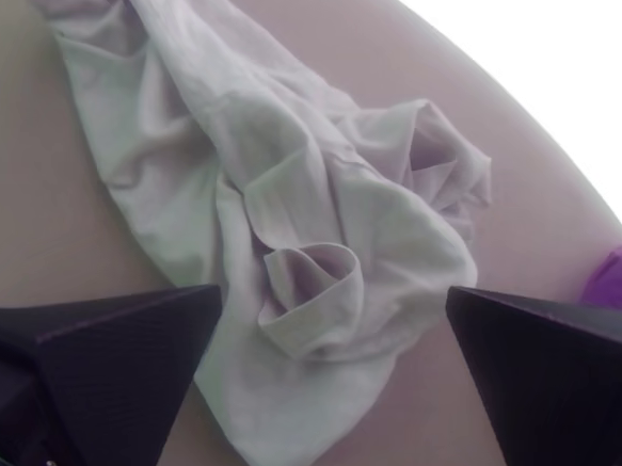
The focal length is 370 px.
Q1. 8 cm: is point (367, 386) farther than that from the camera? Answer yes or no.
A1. Yes.

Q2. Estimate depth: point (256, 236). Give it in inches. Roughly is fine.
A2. Approximately 7 in.

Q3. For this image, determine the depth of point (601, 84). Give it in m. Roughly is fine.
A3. Its depth is about 0.35 m.

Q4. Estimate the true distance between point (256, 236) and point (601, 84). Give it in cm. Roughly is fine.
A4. 50 cm or so.

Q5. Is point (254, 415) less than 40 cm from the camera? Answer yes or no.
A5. Yes.

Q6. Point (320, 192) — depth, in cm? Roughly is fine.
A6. 16 cm, roughly.

